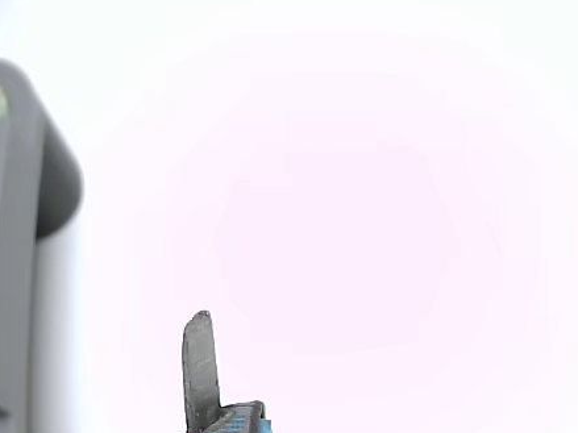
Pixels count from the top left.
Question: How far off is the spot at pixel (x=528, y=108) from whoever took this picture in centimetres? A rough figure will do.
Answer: 31

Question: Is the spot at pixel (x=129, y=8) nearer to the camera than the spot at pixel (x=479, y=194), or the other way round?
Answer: spot at pixel (x=479, y=194)

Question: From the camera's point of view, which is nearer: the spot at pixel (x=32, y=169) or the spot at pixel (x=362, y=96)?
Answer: spot at pixel (x=32, y=169)

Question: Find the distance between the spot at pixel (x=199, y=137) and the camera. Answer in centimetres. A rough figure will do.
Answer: 33

